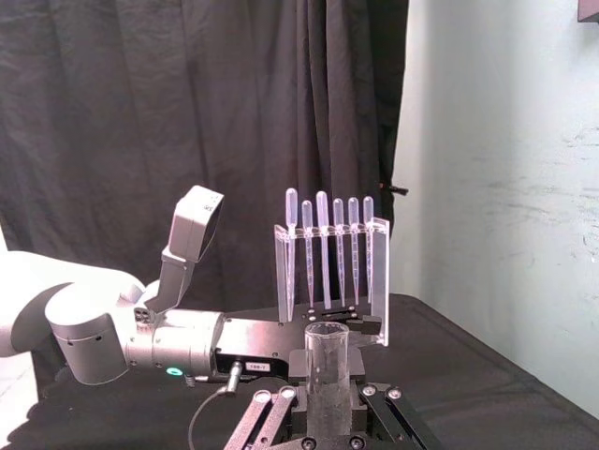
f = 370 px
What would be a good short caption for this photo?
Robot arm in a lab setup
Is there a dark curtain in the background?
Yes, a dark curtain hangs in the background.
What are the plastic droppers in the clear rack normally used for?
They are used to draw up and transfer small amounts of liquid.
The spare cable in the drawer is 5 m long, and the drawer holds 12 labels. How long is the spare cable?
The spare cable is 5 m long.
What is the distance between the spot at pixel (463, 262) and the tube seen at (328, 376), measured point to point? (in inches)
The distance is about 40 inches.
